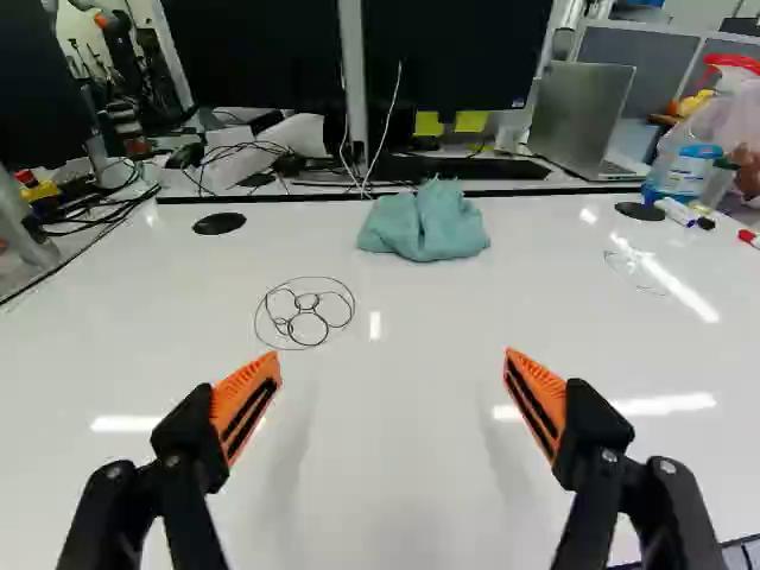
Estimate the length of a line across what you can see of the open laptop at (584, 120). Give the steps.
Physical size ≈ 24.9 cm
Edge pixels: (584, 63), (584, 178)
Size in the image = 178 − 63 = 115 px
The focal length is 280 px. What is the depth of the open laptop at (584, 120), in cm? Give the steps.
Depth = focal length × physical size / size in the image = 280 × 24.9 / 115 = 60.6 cm
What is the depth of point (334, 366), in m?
0.281
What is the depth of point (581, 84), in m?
0.634
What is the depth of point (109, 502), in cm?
8.9
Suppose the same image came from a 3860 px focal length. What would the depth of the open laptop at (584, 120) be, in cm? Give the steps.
Depth = focal length × physical size / size in the image = 3860 × 24.9 / 115 = 835.8 cm
